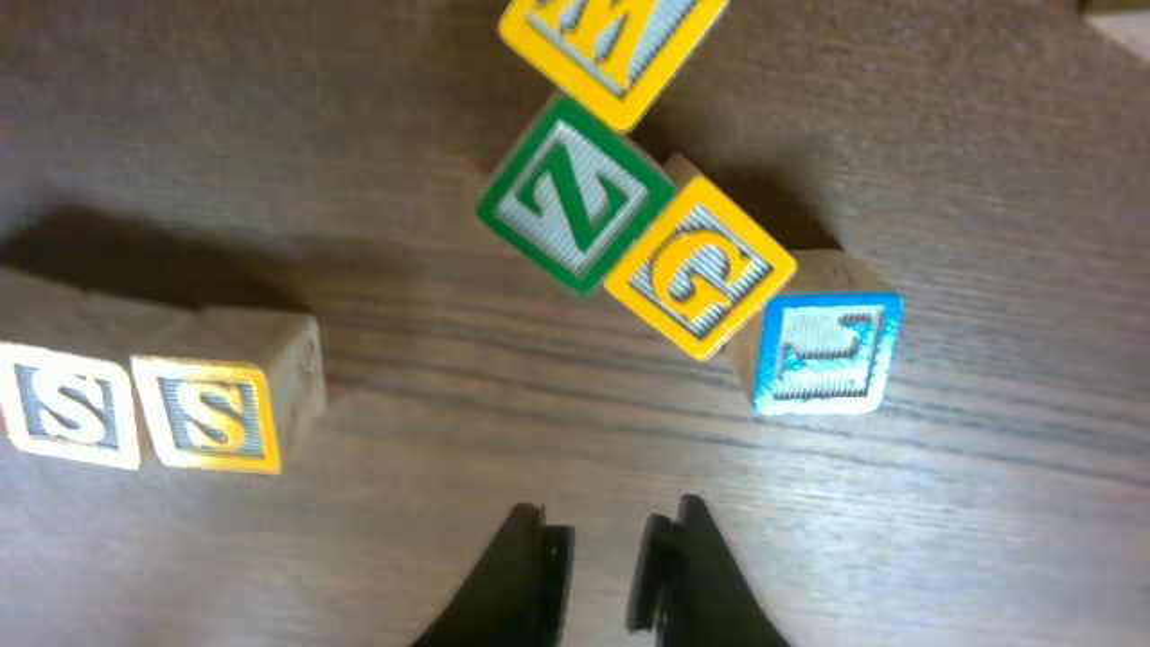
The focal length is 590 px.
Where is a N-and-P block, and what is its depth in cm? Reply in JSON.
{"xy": [581, 191], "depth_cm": 11.5}
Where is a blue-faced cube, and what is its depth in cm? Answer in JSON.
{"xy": [813, 351], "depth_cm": 13.2}
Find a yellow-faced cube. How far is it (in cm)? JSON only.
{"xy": [705, 268], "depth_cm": 12.2}
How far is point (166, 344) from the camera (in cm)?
13.9
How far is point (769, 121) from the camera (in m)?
0.139
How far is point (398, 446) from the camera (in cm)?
17.9
